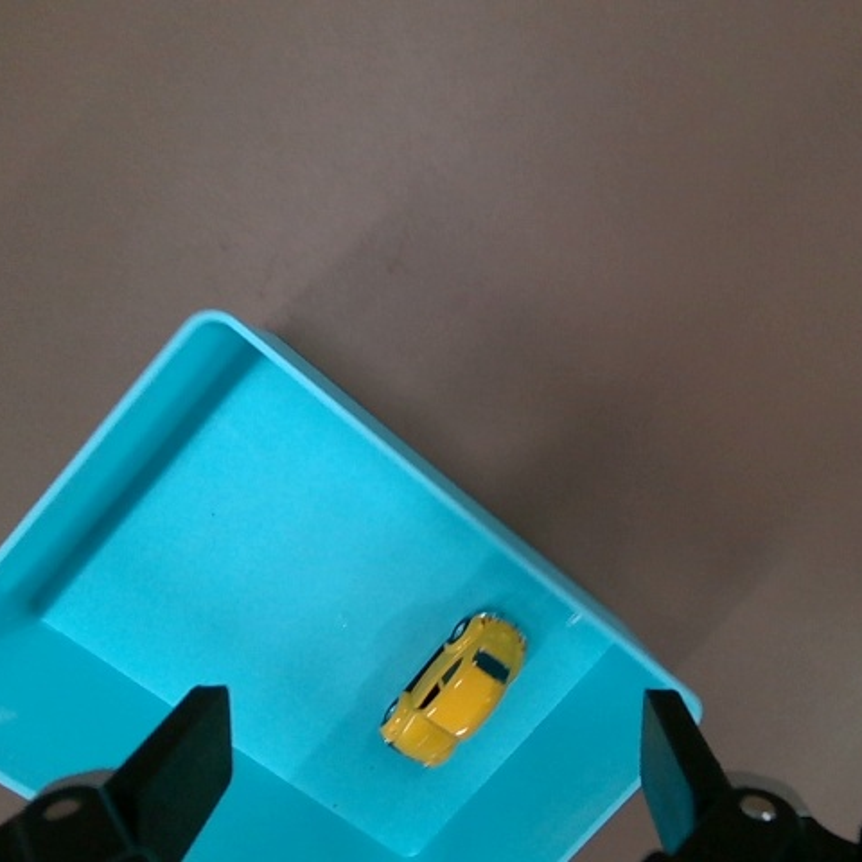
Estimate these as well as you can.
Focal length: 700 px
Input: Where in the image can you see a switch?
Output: no switch visible
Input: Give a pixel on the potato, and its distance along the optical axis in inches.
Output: potato not visible
